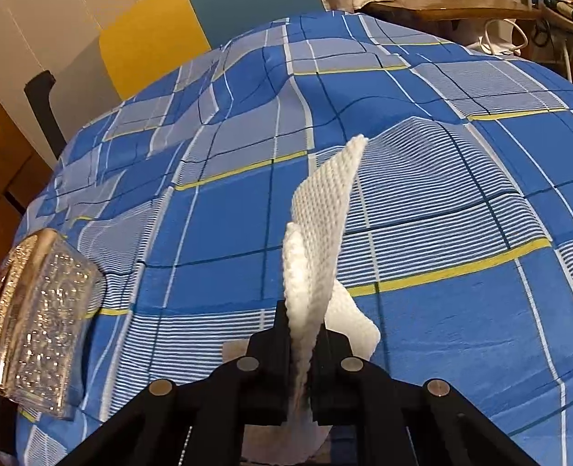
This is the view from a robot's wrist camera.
Please determine whether point (x=371, y=108) is closer to the camera than the tablecloth at (x=459, y=197). no
I want to know how far point (x=130, y=47) is from the camera. 68.8 centimetres
What is the depth value of point (x=167, y=161)? 38.7 centimetres
